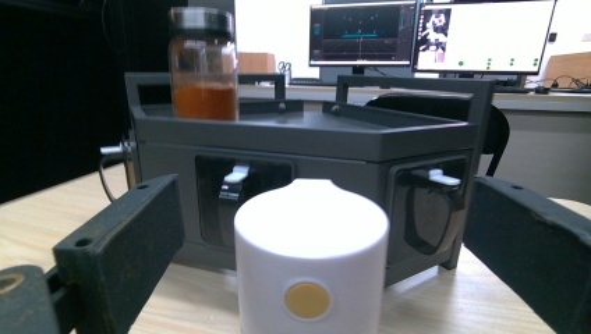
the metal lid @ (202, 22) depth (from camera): 9.9in.
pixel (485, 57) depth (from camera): 62.1in.
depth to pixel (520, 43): 59.3in.
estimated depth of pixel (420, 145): 7.5in.
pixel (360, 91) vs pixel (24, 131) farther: Pixel (360, 91).
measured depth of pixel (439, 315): 8.3in.
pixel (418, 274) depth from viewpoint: 10.1in.
